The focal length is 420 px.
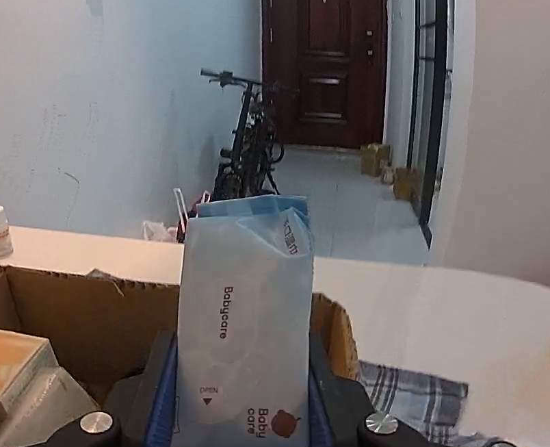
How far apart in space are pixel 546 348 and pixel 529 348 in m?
0.02

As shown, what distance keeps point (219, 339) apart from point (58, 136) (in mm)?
1212

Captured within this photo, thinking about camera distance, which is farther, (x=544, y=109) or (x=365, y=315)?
(x=544, y=109)

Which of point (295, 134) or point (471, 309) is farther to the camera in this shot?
point (295, 134)

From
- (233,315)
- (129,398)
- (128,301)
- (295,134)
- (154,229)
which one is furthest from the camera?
(295,134)

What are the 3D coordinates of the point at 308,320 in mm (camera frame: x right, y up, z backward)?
(9, -24, -104)

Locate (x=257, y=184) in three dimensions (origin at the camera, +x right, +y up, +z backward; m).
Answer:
(-0.106, 0.240, -2.586)

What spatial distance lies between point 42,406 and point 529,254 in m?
1.71

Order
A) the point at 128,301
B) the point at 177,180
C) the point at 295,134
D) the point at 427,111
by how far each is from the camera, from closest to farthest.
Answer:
the point at 128,301, the point at 177,180, the point at 427,111, the point at 295,134

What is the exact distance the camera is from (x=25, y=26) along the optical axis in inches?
34.82

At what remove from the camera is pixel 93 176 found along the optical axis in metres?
1.33

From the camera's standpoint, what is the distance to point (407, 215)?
8.682 ft

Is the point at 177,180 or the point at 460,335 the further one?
the point at 177,180

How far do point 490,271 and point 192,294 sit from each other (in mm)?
1655

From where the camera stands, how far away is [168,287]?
0.21 metres

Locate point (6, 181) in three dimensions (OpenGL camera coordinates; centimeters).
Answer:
(-67.5, 11.3, -90.6)

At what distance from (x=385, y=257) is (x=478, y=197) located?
77.8 centimetres

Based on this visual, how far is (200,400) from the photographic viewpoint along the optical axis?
9.8cm

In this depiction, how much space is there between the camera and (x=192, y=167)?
2290mm

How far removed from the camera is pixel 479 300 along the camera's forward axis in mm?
397

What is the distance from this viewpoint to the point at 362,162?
3.41 m

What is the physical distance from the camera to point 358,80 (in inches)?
150.62

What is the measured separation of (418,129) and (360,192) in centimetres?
66.3
